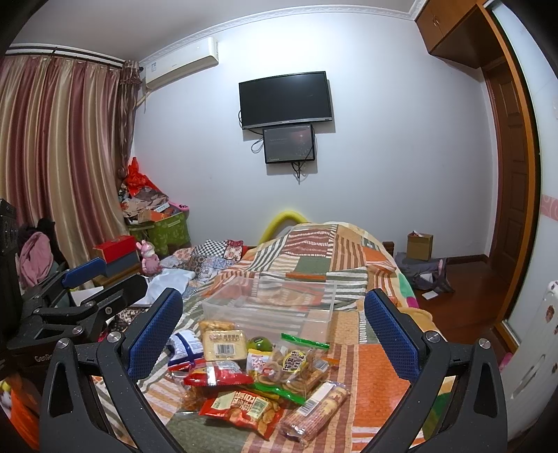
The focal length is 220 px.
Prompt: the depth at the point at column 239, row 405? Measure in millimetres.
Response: Roughly 202 millimetres.

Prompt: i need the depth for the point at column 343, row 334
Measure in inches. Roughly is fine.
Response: Around 15 inches.

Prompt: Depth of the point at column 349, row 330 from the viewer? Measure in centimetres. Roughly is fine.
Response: Roughly 39 centimetres from the viewpoint.

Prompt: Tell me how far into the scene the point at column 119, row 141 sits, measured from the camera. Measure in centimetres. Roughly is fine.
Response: It's 168 centimetres away.

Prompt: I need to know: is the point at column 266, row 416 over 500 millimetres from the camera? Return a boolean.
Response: False

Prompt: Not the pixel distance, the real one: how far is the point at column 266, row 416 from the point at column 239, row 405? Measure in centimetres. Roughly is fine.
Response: Straight line: 4 centimetres.

